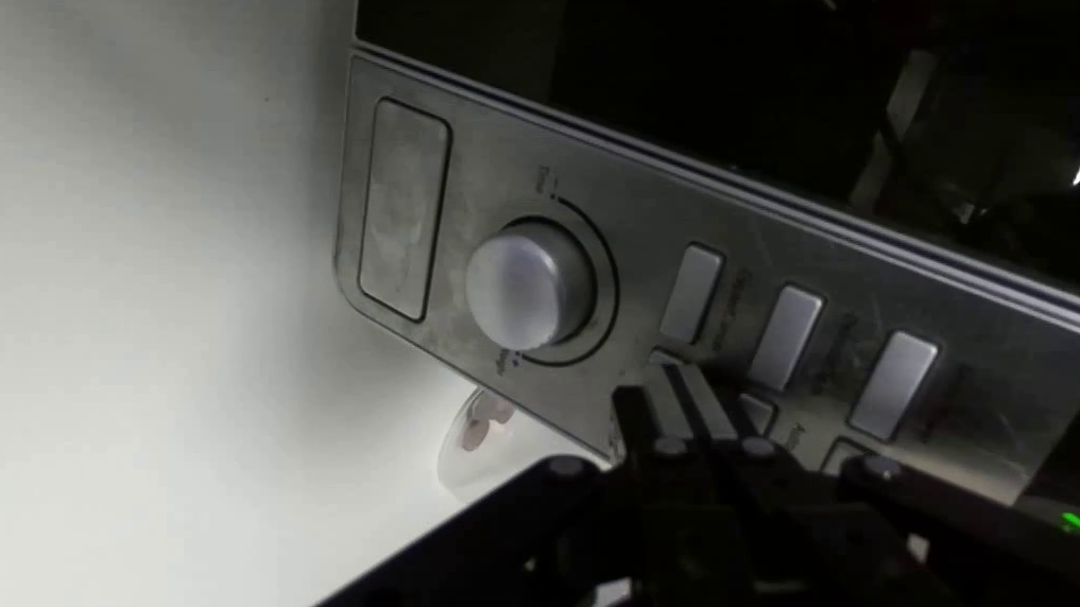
Q: how wide the round knob is?
A) 1.5cm
B) 5.8cm
C) 3.0cm
D) 11.4cm
A: C
Q: The round knob at (x=526, y=289) is how far from the lower-row button at (x=666, y=356)?
A) 3.4cm
B) 5.8cm
A: A
Q: What is the distance between the camera and the lower-row button?
A) 16.7cm
B) 25.5cm
A: A
Q: Can you tell how far the round knob is from the camera?
A) 9.6cm
B) 17.2cm
A: B
